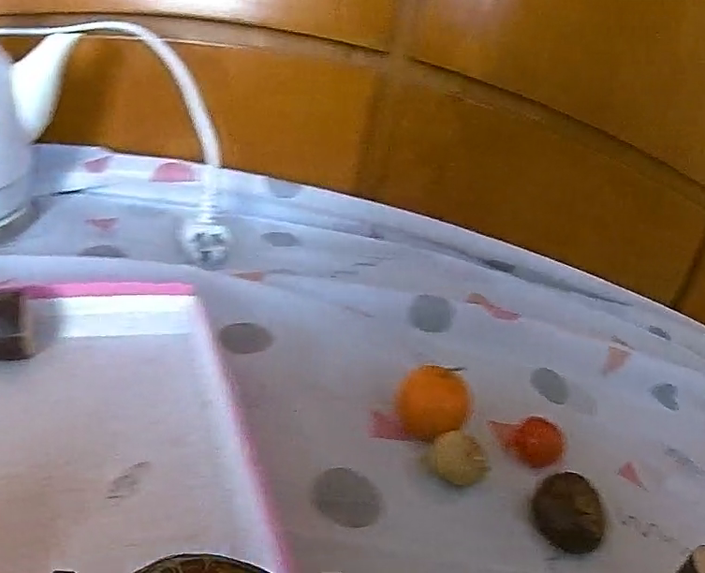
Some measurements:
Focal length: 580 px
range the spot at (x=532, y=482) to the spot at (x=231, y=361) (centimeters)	17.1
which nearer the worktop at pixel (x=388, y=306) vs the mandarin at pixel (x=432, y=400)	mandarin
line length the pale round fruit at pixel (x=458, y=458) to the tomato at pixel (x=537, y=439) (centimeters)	6.5
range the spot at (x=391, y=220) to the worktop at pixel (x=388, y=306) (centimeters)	14.8
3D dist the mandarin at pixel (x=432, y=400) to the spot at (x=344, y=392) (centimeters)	4.7
